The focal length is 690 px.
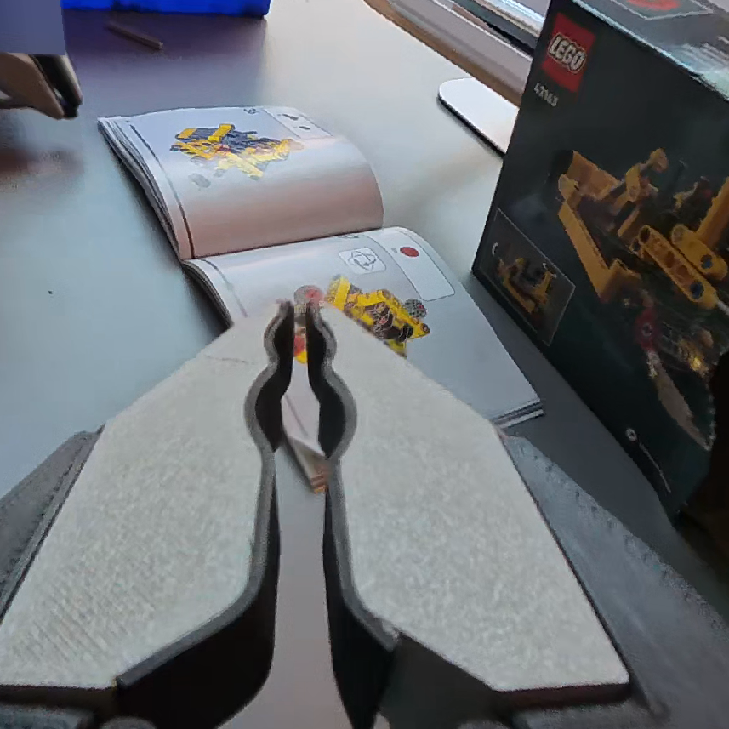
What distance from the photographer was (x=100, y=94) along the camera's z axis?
362 millimetres

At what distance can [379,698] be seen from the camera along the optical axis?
0.074 m

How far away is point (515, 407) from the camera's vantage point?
0.856ft

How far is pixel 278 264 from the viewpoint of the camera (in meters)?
0.271

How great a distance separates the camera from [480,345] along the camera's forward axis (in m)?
0.273

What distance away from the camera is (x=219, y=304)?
0.250 metres

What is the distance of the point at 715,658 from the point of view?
0.070 meters

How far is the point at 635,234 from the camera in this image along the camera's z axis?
23.0cm
